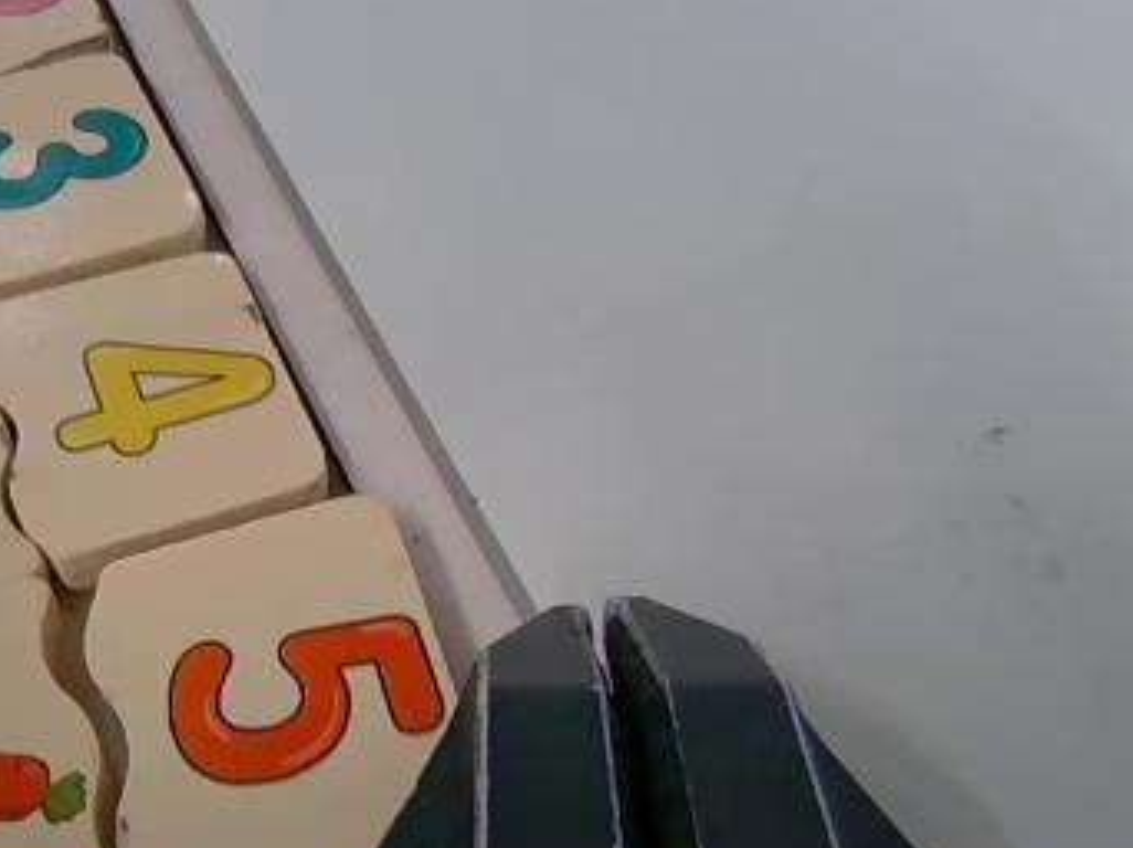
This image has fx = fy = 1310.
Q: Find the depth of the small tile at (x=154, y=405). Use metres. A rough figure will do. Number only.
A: 0.12
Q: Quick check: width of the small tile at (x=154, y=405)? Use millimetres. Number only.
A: 27
